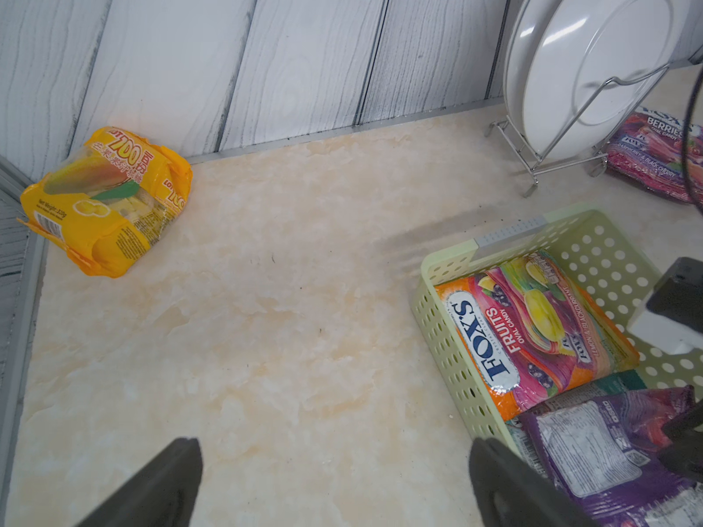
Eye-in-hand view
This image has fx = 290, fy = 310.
The arm's lateral step to align the jaws with the basket at pixel (595, 253) is 0.28 metres to the right.
In the pointing direction, the distance still to close between the jaws and the basket at pixel (595, 253) is 0.23 metres.
